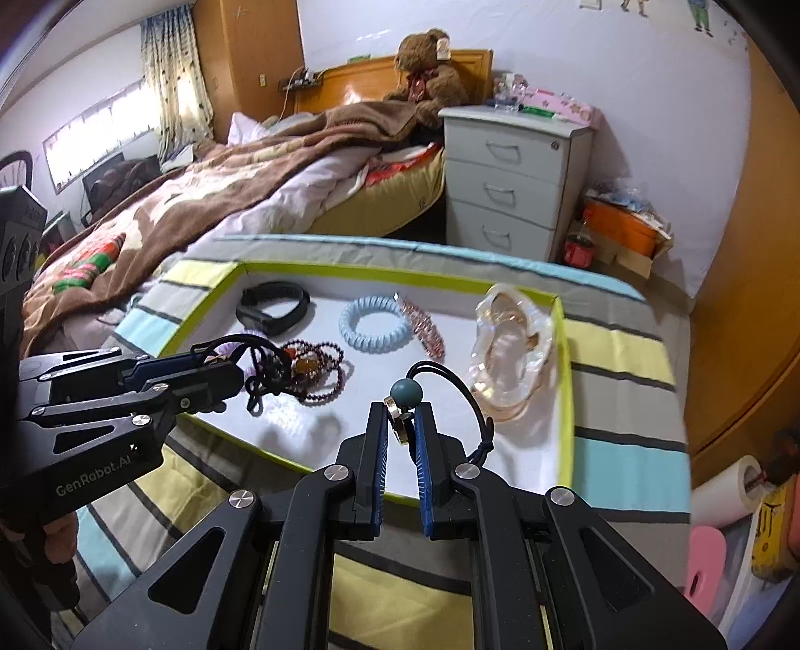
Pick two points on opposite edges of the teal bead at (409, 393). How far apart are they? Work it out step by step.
Physical span ≈ 1.3 cm
Edge pixels: (390, 393), (422, 393)
Span in the image = 422 - 390 = 32 px
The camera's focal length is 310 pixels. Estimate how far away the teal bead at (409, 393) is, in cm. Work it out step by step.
Distance from the camera = focal length · physical span / span in the image = 310 · 1.3 / 32 = 12.6 cm
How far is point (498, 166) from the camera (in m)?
0.758
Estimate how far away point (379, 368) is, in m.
0.206
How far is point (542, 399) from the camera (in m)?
0.177
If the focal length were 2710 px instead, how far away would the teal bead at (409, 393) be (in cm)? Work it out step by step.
Distance from the camera = focal length · physical span / span in the image = 2710 · 1.3 / 32 = 110.1 cm
